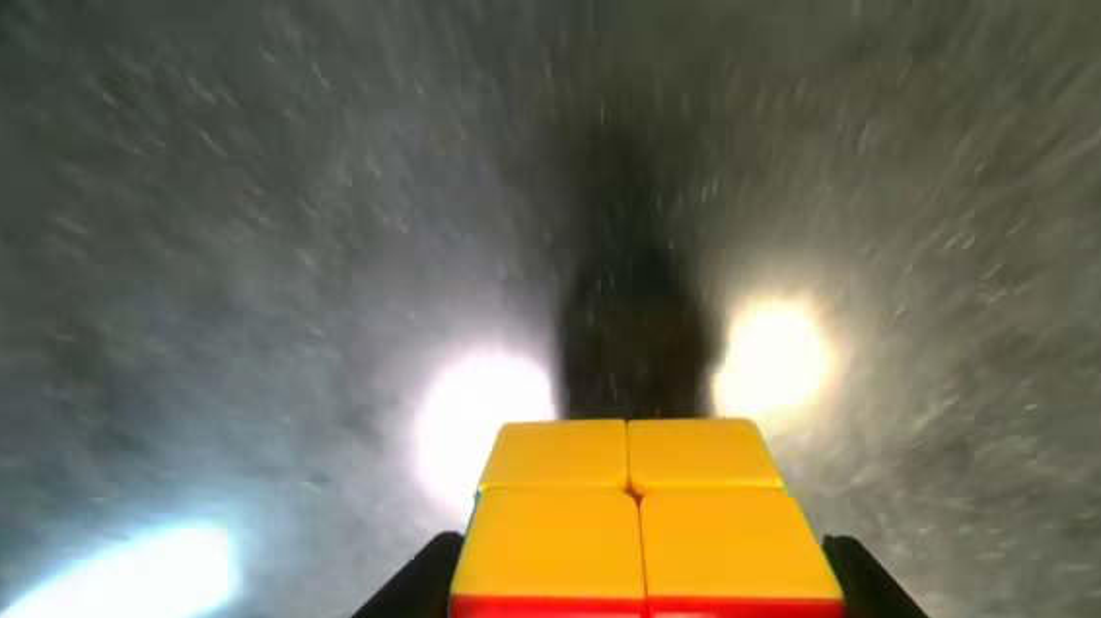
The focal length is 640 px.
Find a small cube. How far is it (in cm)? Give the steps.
Location: (685, 453)
Opposite edges: (628, 458), (768, 450)
Size in pixels = √((768 − 628)² + (458 − 450)²) = 140 px
Actual size ≈ 2.3 cm
Depth = focal length × actual size / size in pixels = 640 × 2.3 / 140 = 10.5 cm
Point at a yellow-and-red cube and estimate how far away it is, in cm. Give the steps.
Location: (646, 589)
Opposite edges: (460, 559), (825, 559)
Size in pixels = 825 − 460 = 365 px
Actual size ≈ 4.6 cm
Depth = focal length × actual size / size in pixels = 640 × 4.6 / 365 = 8.1 cm
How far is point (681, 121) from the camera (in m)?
0.138
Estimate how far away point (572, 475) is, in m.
0.098
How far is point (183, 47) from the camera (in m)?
0.140
